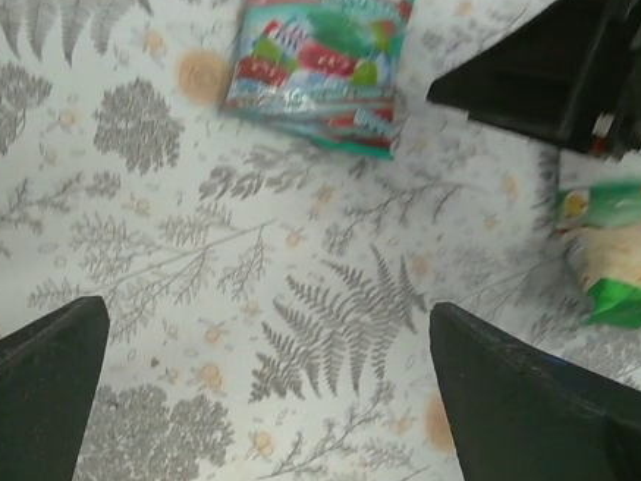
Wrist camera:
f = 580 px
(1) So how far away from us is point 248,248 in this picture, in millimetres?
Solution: 397 mm
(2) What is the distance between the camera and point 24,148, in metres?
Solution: 0.339 m
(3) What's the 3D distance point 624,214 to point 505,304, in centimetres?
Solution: 11.3 cm
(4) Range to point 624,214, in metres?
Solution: 0.466 m
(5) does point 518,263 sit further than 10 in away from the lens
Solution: yes
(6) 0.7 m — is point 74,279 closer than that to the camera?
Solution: yes
